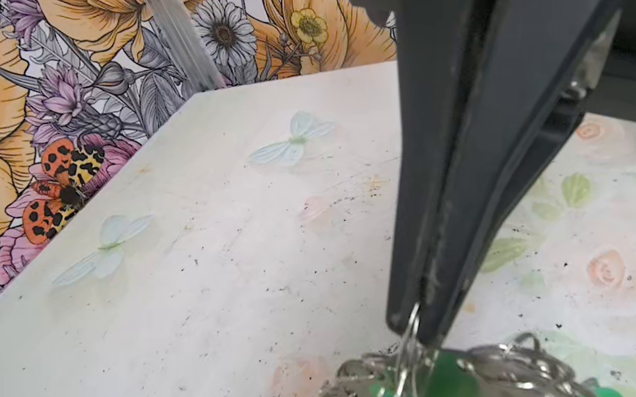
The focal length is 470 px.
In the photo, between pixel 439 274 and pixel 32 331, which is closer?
pixel 439 274

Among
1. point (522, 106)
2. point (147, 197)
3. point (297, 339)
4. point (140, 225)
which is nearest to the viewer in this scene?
point (522, 106)

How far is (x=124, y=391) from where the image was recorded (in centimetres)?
39.8

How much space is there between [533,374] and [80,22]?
781 mm

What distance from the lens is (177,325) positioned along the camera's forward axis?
429 millimetres

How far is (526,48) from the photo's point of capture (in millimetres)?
76

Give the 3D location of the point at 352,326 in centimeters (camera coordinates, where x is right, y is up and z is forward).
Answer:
(2.7, -8.8, 35.1)

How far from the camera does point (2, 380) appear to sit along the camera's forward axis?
0.471 meters

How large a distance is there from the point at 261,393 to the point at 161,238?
25.4cm

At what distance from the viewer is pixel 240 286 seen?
0.432 m

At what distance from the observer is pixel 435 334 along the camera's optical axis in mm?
87

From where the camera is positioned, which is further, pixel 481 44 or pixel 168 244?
pixel 168 244

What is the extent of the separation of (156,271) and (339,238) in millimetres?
198

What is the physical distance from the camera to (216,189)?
1.887ft

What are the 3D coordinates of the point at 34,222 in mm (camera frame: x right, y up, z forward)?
(-363, -27, 661)

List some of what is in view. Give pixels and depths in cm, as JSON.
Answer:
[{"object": "table", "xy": [158, 353], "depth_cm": 41.4}]

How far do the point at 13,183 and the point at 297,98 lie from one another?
372 mm

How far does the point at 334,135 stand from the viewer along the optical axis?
0.561 m
